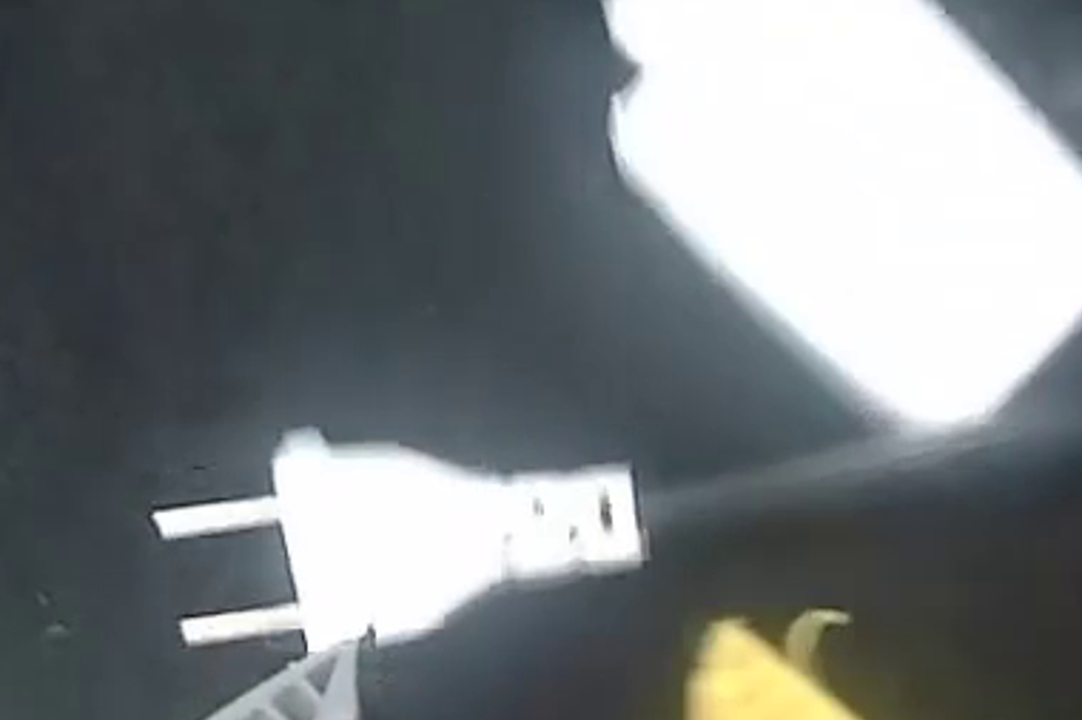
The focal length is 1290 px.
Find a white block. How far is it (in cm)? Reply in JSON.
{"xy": [864, 160], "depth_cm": 13.8}
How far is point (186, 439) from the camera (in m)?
0.139
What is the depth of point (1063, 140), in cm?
14.2
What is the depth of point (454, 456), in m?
0.144
